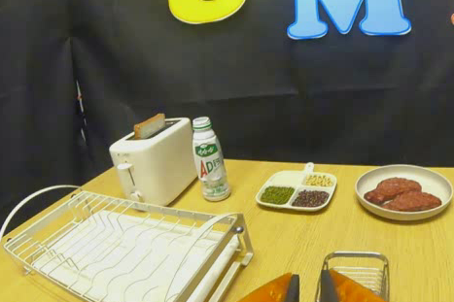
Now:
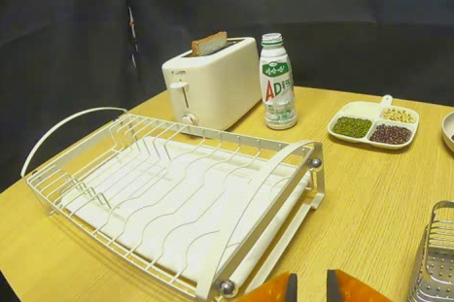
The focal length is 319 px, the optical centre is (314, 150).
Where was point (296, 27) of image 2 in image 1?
[227, 103]
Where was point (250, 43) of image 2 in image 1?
[185, 124]
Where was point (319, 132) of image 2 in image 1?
[249, 202]
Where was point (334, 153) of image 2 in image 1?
[262, 219]
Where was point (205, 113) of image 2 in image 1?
[149, 190]
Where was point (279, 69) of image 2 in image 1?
[209, 150]
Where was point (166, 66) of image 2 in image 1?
[113, 149]
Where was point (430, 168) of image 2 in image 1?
[344, 224]
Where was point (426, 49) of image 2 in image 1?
[344, 113]
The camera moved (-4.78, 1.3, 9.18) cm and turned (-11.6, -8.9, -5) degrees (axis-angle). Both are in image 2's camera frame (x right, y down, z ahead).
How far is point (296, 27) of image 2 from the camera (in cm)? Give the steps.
In image 1: (227, 103)
Lens distortion: too large to triangulate
Depth ≈ 78.4 cm
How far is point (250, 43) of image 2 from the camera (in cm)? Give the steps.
In image 1: (185, 124)
Lens distortion: too large to triangulate
Depth ≈ 60.9 cm
